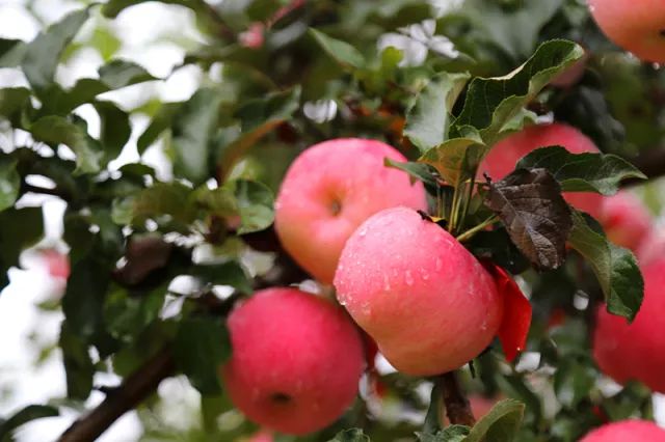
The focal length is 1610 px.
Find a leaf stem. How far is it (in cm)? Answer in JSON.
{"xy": [477, 228], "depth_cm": 72.7}
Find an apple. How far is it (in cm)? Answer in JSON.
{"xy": [418, 293], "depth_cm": 70.7}
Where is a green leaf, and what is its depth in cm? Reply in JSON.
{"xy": [582, 169], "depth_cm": 72.6}
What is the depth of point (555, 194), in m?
0.696
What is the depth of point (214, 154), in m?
0.906
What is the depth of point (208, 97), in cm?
91.5
